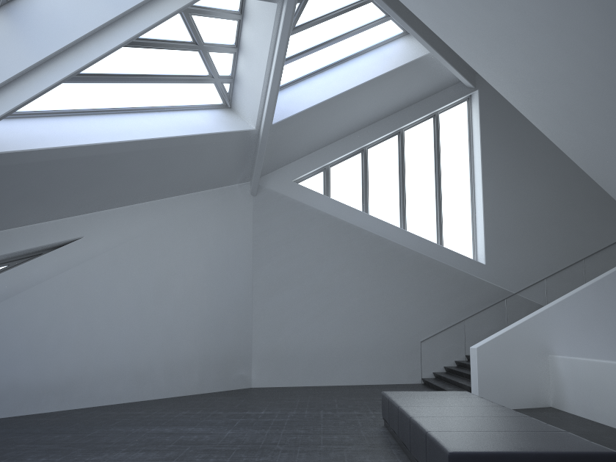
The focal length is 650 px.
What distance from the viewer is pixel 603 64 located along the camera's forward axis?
9.80 metres

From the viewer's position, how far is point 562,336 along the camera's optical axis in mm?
14130

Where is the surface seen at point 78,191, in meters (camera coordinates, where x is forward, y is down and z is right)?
(13.72, -0.84, -4.85)

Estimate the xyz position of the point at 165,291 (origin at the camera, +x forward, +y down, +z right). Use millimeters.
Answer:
(15959, 1482, -3505)

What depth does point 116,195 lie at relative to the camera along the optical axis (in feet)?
48.6

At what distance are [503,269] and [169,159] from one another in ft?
37.9

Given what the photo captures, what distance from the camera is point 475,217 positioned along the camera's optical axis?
21.7 metres

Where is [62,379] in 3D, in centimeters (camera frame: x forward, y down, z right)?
(1327, 305, -504)

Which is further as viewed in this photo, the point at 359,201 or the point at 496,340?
the point at 359,201

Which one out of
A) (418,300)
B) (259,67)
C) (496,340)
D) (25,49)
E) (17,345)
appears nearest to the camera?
(25,49)

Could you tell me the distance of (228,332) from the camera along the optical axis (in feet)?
58.5

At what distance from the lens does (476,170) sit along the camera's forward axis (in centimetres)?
2180

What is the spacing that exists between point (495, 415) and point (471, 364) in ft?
17.7

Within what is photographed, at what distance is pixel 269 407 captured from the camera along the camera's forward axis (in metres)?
13.7

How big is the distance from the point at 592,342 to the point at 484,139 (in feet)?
29.8

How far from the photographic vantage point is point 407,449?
323 inches

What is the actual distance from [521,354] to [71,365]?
30.9ft

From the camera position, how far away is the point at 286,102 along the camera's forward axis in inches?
722

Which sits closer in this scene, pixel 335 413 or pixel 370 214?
pixel 335 413

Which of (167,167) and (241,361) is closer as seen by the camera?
(167,167)

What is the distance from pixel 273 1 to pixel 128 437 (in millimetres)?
9618

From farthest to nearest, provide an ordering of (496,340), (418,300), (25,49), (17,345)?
(418,300)
(496,340)
(17,345)
(25,49)

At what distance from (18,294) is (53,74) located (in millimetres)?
4455
